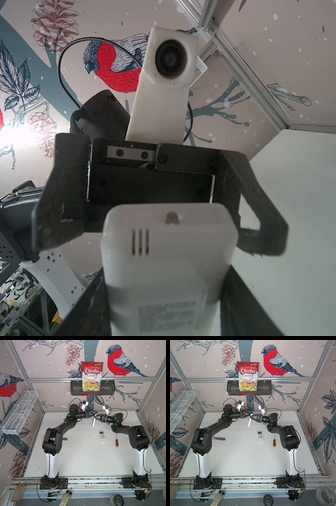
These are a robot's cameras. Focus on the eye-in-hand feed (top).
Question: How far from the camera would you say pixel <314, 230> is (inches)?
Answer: ~12.6 in

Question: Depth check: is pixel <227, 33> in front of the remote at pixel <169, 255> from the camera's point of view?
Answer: no

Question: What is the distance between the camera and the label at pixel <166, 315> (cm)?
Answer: ~8.0 cm

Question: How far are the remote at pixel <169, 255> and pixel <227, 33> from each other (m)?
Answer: ~0.681 m

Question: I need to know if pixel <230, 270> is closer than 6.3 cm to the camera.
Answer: no

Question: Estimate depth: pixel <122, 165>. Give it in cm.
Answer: ~15.1 cm

